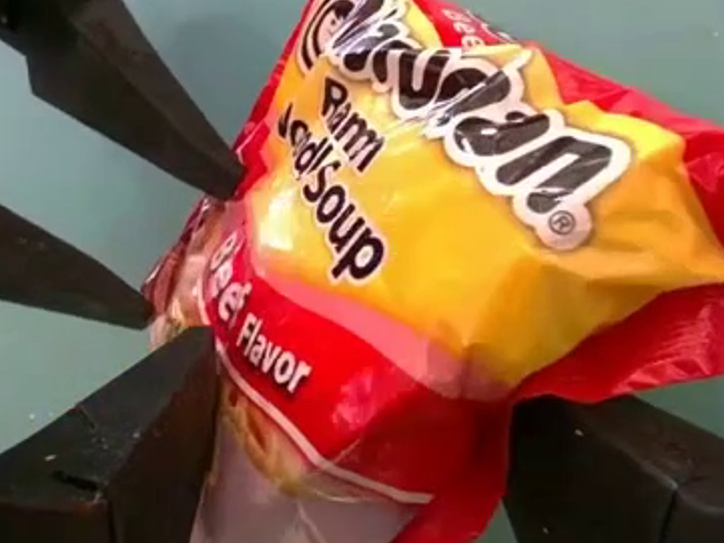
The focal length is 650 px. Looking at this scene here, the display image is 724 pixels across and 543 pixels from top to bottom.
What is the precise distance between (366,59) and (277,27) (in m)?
0.110

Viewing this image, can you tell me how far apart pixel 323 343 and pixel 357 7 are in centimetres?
5.8

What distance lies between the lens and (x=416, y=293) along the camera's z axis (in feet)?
0.270

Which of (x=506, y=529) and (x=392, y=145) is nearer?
(x=392, y=145)

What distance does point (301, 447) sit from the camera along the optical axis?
8.7 centimetres

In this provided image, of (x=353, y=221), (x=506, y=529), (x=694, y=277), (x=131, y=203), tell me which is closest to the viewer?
(x=694, y=277)

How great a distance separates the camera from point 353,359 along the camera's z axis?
8.6 centimetres

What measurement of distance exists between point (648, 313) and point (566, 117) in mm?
25

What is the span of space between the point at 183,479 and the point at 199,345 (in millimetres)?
21

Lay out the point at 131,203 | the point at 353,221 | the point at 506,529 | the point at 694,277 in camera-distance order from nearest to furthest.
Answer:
1. the point at 694,277
2. the point at 353,221
3. the point at 506,529
4. the point at 131,203

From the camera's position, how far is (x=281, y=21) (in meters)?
0.200

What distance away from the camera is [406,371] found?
8.0cm

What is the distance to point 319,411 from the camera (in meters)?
0.087

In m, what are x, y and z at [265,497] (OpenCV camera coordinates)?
(-0.013, 0.031, 0.090)

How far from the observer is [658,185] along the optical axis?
0.072 metres

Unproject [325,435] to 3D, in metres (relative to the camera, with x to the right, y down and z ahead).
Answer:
(-0.005, 0.021, 0.085)

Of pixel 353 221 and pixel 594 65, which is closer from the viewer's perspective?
pixel 353 221

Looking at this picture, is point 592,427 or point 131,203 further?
point 131,203

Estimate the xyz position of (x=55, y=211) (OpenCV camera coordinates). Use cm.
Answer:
(-12.8, -2.5, 26.1)

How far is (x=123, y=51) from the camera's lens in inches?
6.36

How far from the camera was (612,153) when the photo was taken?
0.243 feet

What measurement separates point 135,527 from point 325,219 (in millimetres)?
50
